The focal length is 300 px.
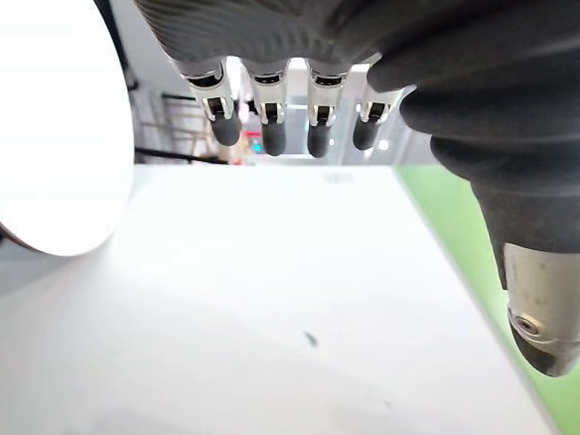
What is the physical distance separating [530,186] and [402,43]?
41 millimetres

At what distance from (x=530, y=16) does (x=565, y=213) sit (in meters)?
0.045

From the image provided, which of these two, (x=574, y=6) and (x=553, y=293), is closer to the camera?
(x=574, y=6)

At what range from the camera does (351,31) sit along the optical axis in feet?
0.213

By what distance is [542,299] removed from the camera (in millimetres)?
88

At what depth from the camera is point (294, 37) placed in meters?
0.076

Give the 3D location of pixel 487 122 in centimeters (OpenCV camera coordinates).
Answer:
(3.9, -1.9, 5.9)

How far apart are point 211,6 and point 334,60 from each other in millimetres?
34

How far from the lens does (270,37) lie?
0.078m

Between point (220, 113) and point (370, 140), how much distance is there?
0.096m

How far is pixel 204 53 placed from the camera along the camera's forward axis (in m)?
0.088

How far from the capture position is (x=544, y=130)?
5.3 cm

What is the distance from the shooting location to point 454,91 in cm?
6.3

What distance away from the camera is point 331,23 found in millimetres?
66

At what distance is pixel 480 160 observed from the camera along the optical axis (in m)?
0.069

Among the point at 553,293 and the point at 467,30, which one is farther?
the point at 553,293

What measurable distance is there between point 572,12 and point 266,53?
66mm

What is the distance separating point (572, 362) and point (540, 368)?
0.049ft

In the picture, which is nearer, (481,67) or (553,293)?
(481,67)

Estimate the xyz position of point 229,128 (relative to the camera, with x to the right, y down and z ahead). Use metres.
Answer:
(-0.037, -0.055, 0.189)

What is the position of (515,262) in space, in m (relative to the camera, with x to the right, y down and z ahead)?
(0.067, 0.014, 0.086)
